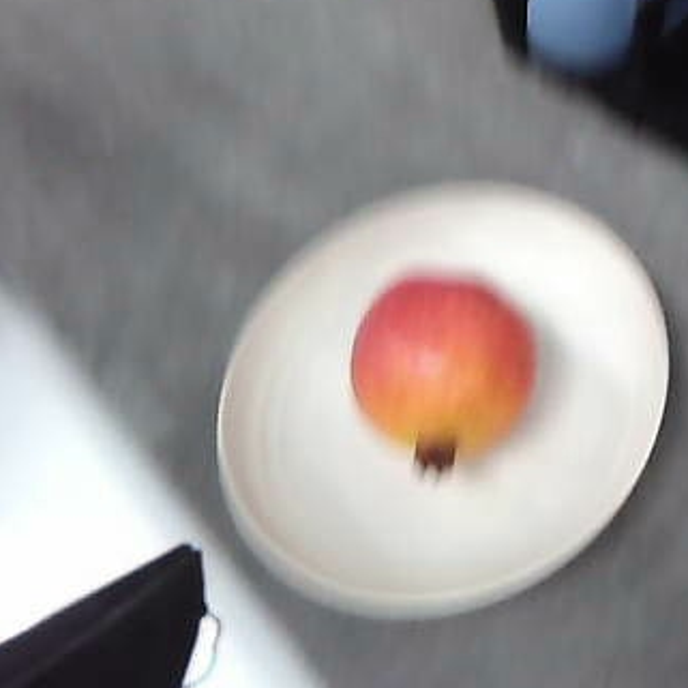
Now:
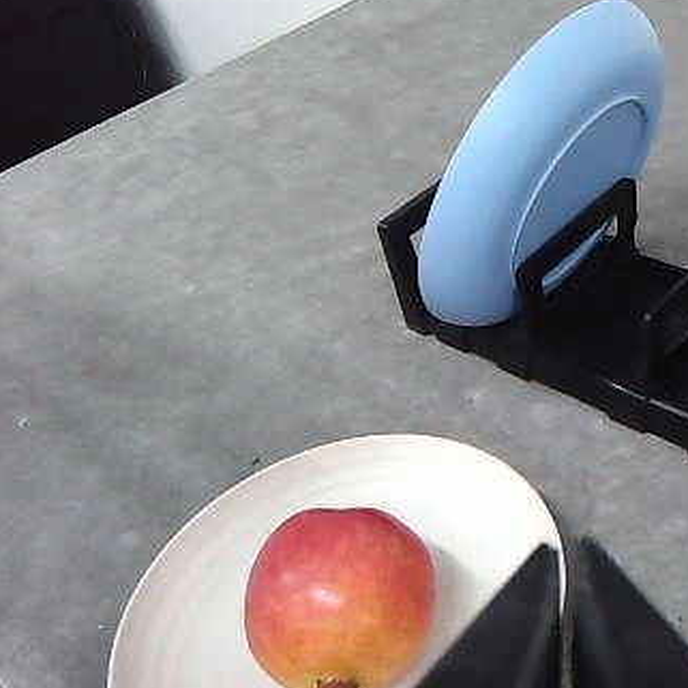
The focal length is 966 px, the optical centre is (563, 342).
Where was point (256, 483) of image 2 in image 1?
[350, 233]
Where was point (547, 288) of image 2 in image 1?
[669, 25]
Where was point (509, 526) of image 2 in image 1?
[610, 302]
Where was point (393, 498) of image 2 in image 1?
[493, 257]
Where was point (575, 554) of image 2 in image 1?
[679, 336]
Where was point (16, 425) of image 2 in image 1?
[102, 139]
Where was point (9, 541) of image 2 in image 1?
[109, 267]
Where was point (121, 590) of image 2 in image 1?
[222, 329]
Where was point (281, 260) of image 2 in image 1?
out of view
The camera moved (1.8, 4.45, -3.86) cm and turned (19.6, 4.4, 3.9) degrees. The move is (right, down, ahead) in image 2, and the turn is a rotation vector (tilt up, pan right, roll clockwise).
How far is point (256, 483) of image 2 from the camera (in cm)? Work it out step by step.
In image 1: (350, 233)
Lens distortion: small
Corrected for the turn = (350, 233) rotated by (-19.6, -4.4, -3.9) degrees = (268, 587)
Shift in y = 587 - 483 = 104 px
Pixels from centre = 587 - 342 = 245 px
Depth = (focal length · move down - pixels from centre · move ahead) / shift = (966 · 4.45 - 245 · (-3.86)) / 104 = (4298.7 - (-945.7)) / 104 = 5244.4 / 104 = 50.4 cm
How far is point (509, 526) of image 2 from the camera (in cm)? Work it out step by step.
In image 1: (610, 302)
Lens distortion: small
Corrected for the turn = (610, 302) rotated by (-19.6, -4.4, -3.9) degrees = (544, 641)
Shift in y = 641 - 526 = 115 px
Pixels from centre = 641 - 342 = 299 px
Depth = (focal length · move down - pixels from centre · move ahead) / shift = (966 · 4.45 - 299 · (-3.86)) / 115 = (4298.7 - (-1154.14)) / 115 = 5452.84 / 115 = 47.4 cm
